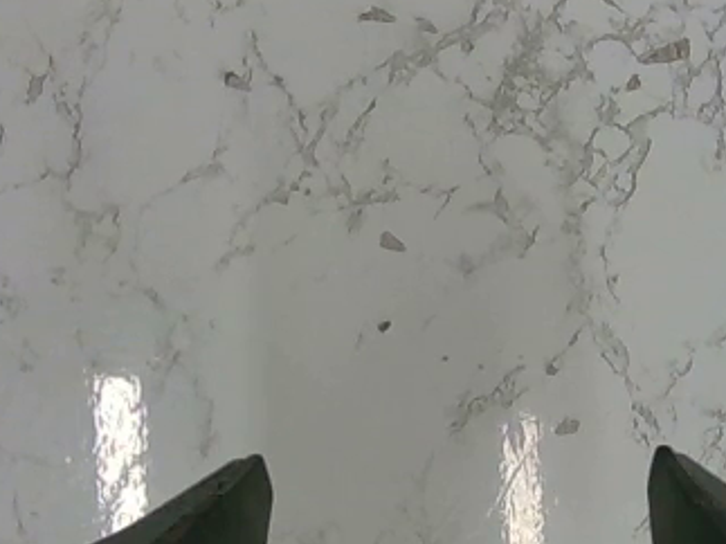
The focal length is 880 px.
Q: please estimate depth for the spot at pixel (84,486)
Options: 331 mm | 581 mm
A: 331 mm
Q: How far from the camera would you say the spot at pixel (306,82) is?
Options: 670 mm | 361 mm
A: 361 mm
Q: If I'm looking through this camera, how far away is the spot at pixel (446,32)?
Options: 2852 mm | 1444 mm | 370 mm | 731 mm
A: 370 mm
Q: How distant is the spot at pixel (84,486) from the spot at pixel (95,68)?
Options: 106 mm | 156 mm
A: 156 mm
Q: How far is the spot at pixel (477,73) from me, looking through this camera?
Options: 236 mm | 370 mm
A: 370 mm
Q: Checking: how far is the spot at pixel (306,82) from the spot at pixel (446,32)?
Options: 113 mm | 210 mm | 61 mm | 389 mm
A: 61 mm
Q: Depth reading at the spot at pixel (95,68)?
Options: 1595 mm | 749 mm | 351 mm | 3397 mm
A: 351 mm
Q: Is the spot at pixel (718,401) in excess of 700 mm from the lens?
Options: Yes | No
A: No
